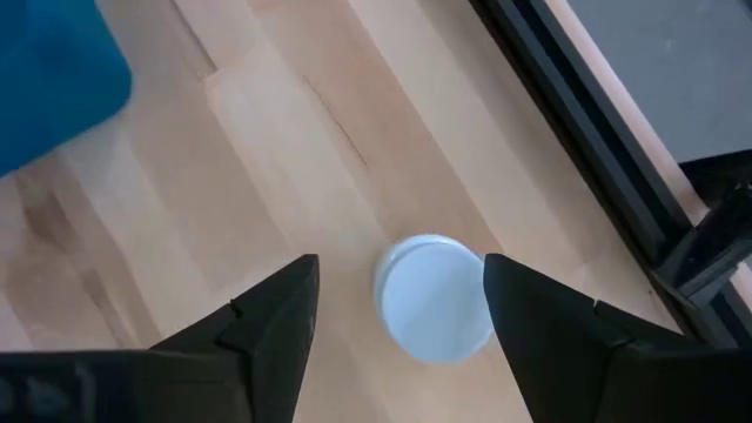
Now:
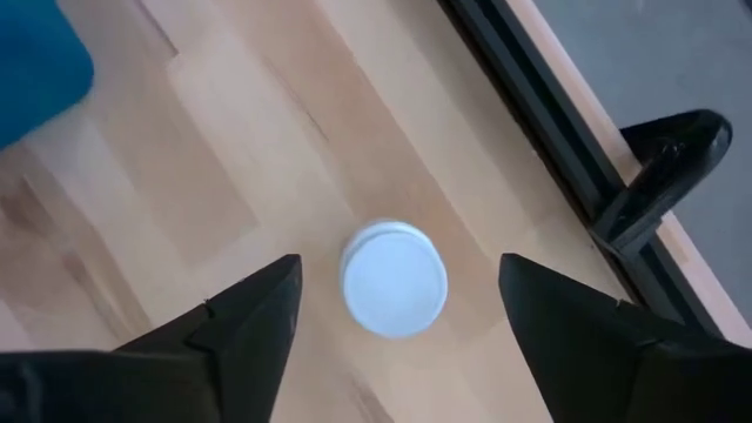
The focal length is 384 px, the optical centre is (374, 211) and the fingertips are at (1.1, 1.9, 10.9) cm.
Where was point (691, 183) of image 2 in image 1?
out of view
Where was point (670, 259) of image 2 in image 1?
[748, 313]
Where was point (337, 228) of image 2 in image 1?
[370, 250]
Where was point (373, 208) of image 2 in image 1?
[408, 233]
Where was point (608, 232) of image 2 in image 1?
[673, 275]
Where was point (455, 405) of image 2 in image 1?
out of view
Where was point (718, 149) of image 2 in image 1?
out of view
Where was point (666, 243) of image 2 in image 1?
[743, 296]
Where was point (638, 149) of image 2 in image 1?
[702, 189]
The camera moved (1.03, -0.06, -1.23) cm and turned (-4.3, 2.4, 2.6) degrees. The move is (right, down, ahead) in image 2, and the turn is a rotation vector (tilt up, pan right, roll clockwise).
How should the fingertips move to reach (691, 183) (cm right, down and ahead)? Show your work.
Same point in image 1: out of view, so can't triangulate
Depth ≈ 15.8 cm
Right of the camera ≈ 13.3 cm
Down from the camera ≈ -1.2 cm
Offset = (right, down, depth) - fingertips = (13.3, -1.2, 15.8) - (1.1, 1.9, 10.9) = (12.2, -3.1, 4.9) cm
Between the fingers? no
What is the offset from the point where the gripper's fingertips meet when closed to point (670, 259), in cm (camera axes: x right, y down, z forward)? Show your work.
Same point in image 1: (748, 313)
Lens distortion: small
Corrected for the turn = (748, 313) rotated by (4.3, -2.4, -2.6) degrees = (716, 264)
Shift in x = 716 - 670 = 46 px
Pixels from centre = 716 - 374 = 342 px
Depth = (focal length * move right - pixels from centre * move ahead) / shift = (384 * 1.03 - 342 * (-1.23)) / 46 = (395.52 - (-420.66)) / 46 = 816.18 / 46 = 17.7 cm
Right of the camera ≈ 13.8 cm
Down from the camera ≈ 2.2 cm
Offset = (right, down, depth) - fingertips = (13.8, 2.2, 17.7) - (1.1, 1.9, 10.9) = (12.7, 0.3, 6.8) cm
Between the fingers? no
